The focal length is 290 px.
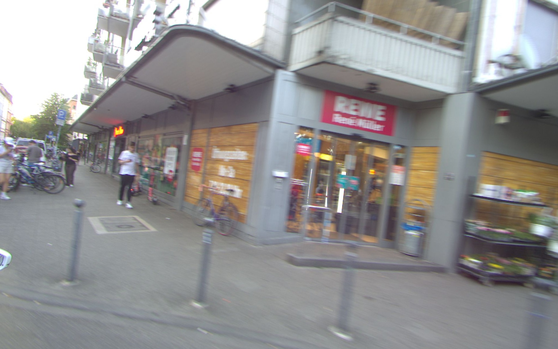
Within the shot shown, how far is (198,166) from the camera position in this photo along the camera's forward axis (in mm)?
8355

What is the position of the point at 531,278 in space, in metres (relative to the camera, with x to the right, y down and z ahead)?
(4.75, 1.75, 5.43)

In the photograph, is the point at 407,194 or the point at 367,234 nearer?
the point at 407,194

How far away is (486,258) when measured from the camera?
220 inches

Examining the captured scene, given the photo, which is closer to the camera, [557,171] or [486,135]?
[486,135]

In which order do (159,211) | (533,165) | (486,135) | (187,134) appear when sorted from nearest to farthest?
1. (486,135)
2. (533,165)
3. (159,211)
4. (187,134)

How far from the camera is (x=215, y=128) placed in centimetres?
773

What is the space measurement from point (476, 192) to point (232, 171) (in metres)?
5.18

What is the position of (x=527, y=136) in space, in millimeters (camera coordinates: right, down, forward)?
(5210, -925, 6038)

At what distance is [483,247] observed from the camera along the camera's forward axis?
584 cm

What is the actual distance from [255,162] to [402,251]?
3663 mm

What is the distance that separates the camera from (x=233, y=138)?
6928 mm

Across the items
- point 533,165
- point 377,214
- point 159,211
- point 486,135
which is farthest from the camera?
point 159,211

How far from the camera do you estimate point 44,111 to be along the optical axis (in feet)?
190

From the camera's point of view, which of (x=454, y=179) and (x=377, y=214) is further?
(x=377, y=214)

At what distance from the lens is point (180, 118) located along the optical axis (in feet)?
32.3

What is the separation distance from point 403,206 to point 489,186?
5.58 ft

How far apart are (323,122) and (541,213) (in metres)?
5.17

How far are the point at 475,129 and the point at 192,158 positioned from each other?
7.24 meters

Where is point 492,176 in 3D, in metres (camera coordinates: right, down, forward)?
(4.35, -0.12, 5.88)

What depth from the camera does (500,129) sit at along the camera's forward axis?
586 centimetres

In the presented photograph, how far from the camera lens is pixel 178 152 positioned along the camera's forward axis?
9.75 metres

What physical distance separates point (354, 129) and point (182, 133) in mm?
5983
